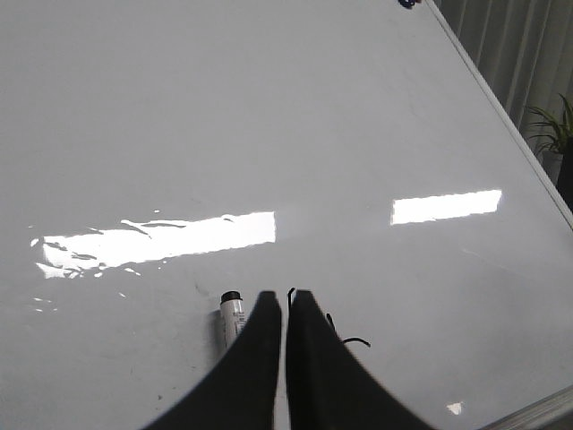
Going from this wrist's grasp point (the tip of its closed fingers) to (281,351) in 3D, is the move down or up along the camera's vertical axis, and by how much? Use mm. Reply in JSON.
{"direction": "down", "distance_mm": 63}

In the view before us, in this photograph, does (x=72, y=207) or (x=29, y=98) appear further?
(x=29, y=98)

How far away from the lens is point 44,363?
0.25m

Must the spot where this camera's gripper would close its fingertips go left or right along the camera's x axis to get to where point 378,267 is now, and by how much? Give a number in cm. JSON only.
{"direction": "right", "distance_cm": 8.0}

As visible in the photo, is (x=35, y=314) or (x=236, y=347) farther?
(x=35, y=314)

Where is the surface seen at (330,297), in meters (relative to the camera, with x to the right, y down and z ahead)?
(0.034, 0.079, 0.348)

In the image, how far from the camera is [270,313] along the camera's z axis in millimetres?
98

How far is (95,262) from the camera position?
28.8 centimetres

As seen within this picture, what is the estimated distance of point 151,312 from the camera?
0.28m

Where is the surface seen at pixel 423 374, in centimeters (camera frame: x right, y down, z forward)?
(10.6, 13.8, 34.8)

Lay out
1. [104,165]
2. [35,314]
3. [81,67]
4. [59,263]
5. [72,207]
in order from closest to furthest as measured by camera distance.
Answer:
[35,314] < [59,263] < [72,207] < [104,165] < [81,67]

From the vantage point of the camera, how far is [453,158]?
0.53 metres

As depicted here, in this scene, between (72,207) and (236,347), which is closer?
(236,347)

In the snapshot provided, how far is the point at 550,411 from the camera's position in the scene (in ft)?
1.28

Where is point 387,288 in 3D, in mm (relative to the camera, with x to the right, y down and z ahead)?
(86, 78, 379)

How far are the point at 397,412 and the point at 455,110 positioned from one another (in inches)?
22.99

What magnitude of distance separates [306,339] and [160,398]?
210mm

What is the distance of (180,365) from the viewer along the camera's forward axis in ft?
0.90

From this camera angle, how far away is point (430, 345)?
366 millimetres

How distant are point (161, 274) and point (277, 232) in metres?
0.10

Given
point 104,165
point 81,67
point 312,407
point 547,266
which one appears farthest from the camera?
point 547,266

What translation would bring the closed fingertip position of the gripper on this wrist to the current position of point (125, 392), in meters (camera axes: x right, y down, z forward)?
(-0.092, 0.079, 0.138)

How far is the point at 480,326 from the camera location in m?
0.41

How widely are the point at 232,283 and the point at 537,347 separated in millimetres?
310

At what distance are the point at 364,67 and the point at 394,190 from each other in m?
0.18

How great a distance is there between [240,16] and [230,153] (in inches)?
8.02

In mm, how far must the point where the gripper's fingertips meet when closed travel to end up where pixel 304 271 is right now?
236
